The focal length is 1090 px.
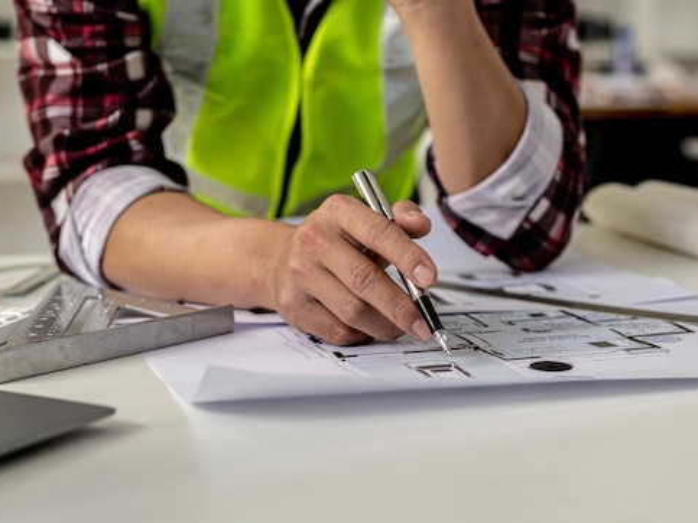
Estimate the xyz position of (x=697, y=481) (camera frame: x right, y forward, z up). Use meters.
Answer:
(0.15, 0.46, -0.09)

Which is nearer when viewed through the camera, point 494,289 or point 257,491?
point 257,491

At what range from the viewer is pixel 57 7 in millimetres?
996

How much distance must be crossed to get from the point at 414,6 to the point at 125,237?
31cm

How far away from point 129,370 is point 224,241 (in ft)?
0.70

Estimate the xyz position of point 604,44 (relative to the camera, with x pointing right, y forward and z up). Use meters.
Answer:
(1.19, 5.01, 1.01)

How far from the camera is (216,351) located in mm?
669

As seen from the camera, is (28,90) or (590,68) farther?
(590,68)

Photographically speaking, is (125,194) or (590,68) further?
(590,68)

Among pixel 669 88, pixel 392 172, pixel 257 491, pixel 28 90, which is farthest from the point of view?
pixel 669 88

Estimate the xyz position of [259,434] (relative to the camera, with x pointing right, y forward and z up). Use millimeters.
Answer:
(-43, 525, -83)

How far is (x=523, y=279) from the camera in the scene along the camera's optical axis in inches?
36.1

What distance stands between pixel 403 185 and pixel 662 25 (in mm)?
4574

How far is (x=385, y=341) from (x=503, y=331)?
8cm

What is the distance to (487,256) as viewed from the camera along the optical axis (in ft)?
3.22

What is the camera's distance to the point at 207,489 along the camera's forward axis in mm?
456

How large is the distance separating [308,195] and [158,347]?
601mm

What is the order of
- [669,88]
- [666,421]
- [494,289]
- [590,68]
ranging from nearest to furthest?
[666,421]
[494,289]
[669,88]
[590,68]

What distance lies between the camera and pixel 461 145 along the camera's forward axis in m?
0.94

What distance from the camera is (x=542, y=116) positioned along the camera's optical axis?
3.17 ft

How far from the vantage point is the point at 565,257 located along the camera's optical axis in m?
1.03

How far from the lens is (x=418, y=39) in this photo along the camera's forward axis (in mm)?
915

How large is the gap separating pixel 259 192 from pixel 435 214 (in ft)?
0.78
